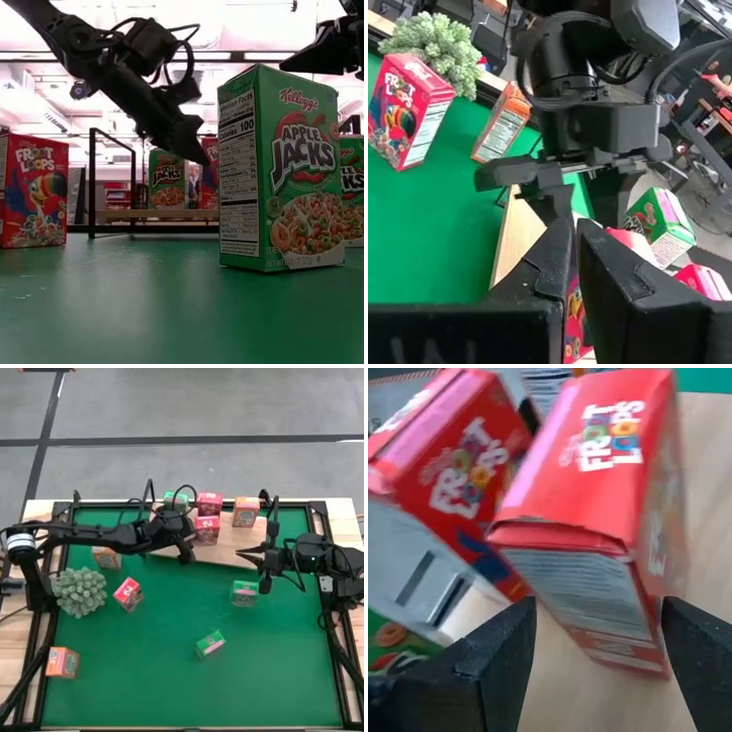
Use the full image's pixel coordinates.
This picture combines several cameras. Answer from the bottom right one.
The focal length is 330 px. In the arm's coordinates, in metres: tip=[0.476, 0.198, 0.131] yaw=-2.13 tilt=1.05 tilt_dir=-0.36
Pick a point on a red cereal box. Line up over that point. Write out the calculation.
Red cereal box: at (591, 541)
Where the gripper would land: (600, 610)
Gap right in the picture ≈ 0.007 m (measured parallel to the ground, though from here the point appears left of the landing spot)
Gap up in the picture ≈ -0.002 m
Picture right, in the arm's axes = (cos(yaw), sin(yaw)) = (cos(-2.13), sin(-2.13)) = (-0.531, -0.848)
Picture up, in the arm's axes = (-sin(yaw), cos(yaw)) = (0.848, -0.531)
Move = gap right × picture right + gap up × picture up = 0.007 × (-0.531, -0.848) + (-0.002) × (0.848, -0.531) = (-0.005, -0.005) m
New position = tip + move = (0.476, 0.198) + (-0.005, -0.005) = (0.471, 0.193) m
Length of the move = √((-0.005)² + (-0.005)²) = 0.007 m
Lined up to begin with (within 0.02 m)? 0.007 < 0.02, so yes
